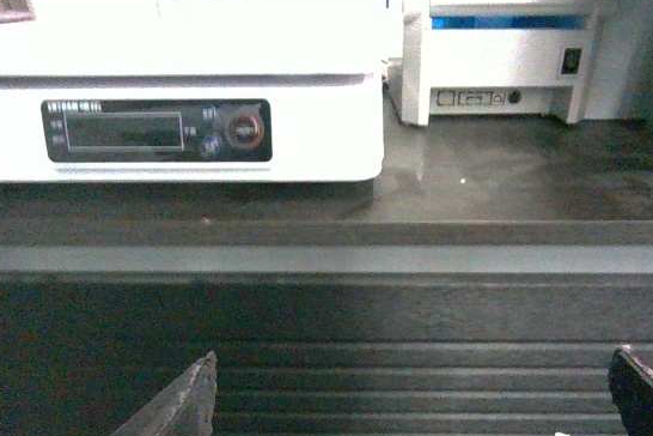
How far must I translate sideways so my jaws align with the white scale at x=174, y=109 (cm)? 12 cm left.
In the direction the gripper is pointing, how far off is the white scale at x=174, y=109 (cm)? Approximately 21 cm.
